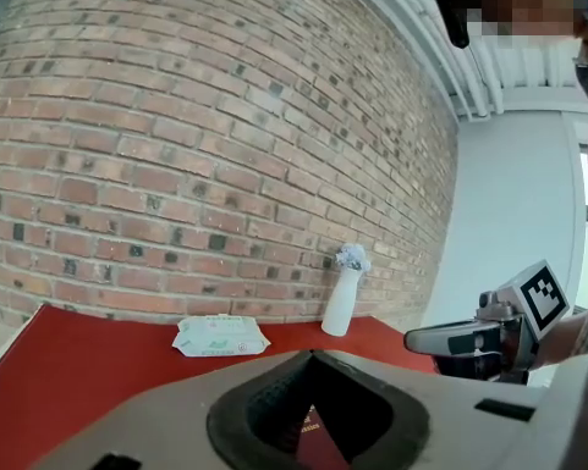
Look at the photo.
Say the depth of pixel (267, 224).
Estimated at 52 cm.
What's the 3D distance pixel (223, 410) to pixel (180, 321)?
Just about 49 cm.
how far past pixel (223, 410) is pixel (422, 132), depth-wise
About 87 cm further away.
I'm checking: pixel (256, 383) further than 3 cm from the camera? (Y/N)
Y
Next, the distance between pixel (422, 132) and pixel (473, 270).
Approximately 113 cm.
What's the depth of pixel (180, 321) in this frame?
It's roughly 41 cm from the lens.
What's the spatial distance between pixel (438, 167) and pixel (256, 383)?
approx 153 cm
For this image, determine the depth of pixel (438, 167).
About 107 cm.
